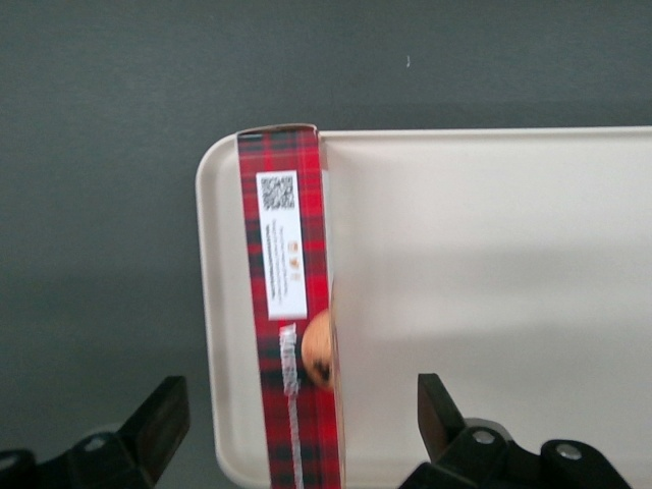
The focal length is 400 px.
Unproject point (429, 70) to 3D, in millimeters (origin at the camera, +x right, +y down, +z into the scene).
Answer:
(61, -109, 239)

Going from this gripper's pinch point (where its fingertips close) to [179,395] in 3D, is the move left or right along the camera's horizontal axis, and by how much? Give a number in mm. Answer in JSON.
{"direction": "left", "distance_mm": 42}

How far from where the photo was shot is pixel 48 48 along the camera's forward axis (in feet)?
0.784

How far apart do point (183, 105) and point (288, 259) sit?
139 millimetres

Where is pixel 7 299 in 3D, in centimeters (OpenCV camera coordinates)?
(-21.7, 3.3, 26.5)

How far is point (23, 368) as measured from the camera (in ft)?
0.892

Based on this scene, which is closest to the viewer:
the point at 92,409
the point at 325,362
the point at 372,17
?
the point at 325,362

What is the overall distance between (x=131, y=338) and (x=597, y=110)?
0.335 meters

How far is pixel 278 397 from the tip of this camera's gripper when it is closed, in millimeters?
25

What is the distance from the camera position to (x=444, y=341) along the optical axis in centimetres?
26.5

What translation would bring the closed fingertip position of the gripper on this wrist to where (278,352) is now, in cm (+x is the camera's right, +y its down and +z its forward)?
(-1.0, -0.6, 1.3)

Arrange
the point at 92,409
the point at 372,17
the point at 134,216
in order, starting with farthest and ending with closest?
the point at 92,409 → the point at 134,216 → the point at 372,17

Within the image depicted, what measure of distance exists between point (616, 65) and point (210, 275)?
0.282m

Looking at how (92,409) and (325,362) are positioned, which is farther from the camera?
(92,409)

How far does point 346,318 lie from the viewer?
262mm

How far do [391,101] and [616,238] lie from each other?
16.8 centimetres

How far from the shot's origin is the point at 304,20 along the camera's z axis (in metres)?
0.234

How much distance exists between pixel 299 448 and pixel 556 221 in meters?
0.206

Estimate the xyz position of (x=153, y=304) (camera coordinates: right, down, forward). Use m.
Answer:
(-0.118, 0.036, 0.265)

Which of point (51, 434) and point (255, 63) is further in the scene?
point (51, 434)

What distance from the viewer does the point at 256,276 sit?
173mm

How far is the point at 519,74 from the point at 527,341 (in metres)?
0.171

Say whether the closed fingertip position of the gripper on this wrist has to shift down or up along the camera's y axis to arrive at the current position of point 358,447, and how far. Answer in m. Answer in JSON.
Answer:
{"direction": "down", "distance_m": 0.087}

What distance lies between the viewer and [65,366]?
272mm

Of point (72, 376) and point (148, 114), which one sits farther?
point (72, 376)

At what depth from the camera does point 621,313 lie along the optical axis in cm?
25.7

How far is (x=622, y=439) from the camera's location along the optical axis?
0.269 metres
